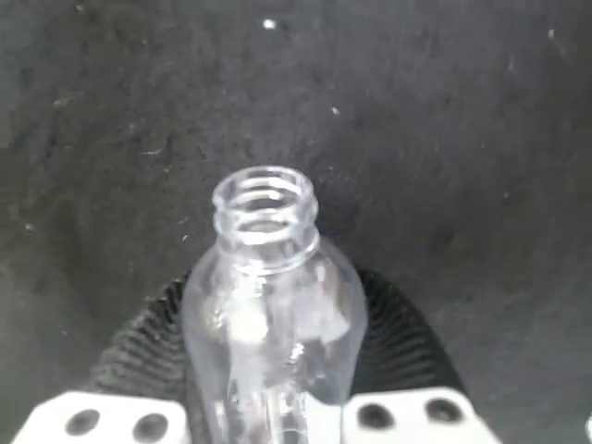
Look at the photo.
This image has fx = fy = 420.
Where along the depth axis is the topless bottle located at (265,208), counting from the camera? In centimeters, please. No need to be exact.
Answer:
Close to 11cm.
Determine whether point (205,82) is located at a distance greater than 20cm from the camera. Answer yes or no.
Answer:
no
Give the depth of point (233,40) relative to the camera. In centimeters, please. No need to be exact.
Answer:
11cm or so.
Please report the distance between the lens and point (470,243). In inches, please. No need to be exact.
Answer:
5in from the camera.
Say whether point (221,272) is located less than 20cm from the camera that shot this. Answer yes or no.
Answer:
yes
